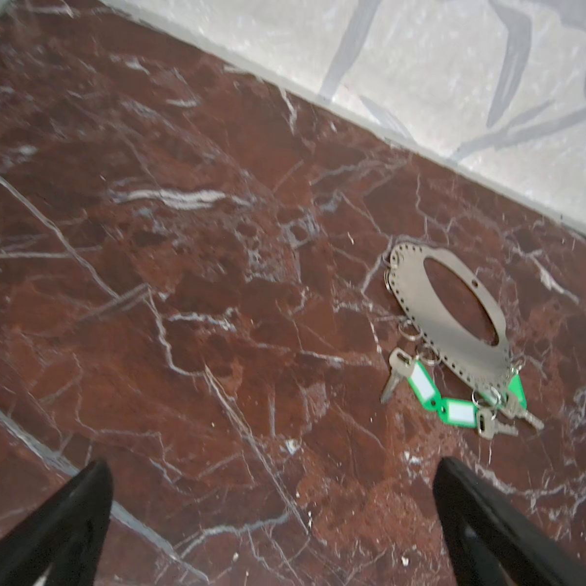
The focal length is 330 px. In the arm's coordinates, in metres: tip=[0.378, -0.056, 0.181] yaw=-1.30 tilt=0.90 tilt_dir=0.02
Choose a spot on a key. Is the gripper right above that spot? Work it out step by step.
Key: pixel (491, 426)
Spot straight below the gripper: (201, 456)
Gap right in the picture: about 0.281 m
Gap up in the picture: about 0.019 m
Picture right, in the arm's axes = (cos(yaw), sin(yaw)) = (cos(-1.30), sin(-1.30)) = (0.267, -0.964)
Picture up, in the arm's axes = (-sin(yaw), cos(yaw)) = (0.964, 0.267)
Move = gap right * picture right + gap up * picture up = 0.281 * (0.267, -0.964) + 0.019 * (0.964, 0.267) = (0.093, -0.266) m
New position = tip + move = (0.378, -0.056) + (0.093, -0.266) = (0.471, -0.322) m
Length of the move = sqrt(0.093^2 + (-0.266)^2) = 0.282 m
Lined up (within 0.02 m)? 0.282 >= 0.02, so no
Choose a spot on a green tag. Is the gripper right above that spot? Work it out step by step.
Green tag: pixel (459, 411)
Spot straight below the gripper: (201, 456)
Gap right in the picture: about 0.243 m
Gap up in the picture: about 0.031 m
Picture right, in the arm's axes = (cos(yaw), sin(yaw)) = (cos(-1.30), sin(-1.30)) = (0.267, -0.964)
Picture up, in the arm's axes = (-sin(yaw), cos(yaw)) = (0.964, 0.267)
Move = gap right * picture right + gap up * picture up = 0.243 * (0.267, -0.964) + 0.031 * (0.964, 0.267) = (0.095, -0.226) m
New position = tip + move = (0.378, -0.056) + (0.095, -0.226) = (0.473, -0.282) m
Length of the move = sqrt(0.095^2 + (-0.226)^2) = 0.245 m
Lined up (within 0.02 m)? 0.245 >= 0.02, so no
